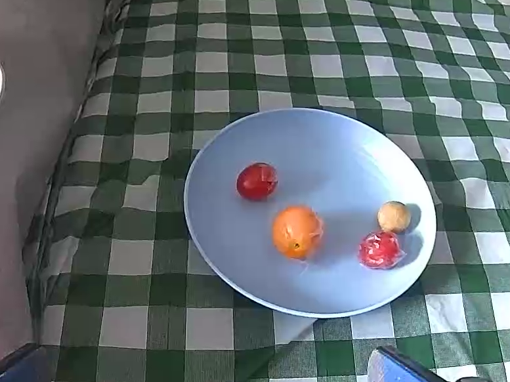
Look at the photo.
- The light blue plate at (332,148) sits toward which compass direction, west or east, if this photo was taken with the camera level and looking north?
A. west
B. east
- B
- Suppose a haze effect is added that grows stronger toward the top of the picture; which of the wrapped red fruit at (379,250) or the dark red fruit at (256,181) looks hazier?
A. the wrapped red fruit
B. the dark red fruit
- B
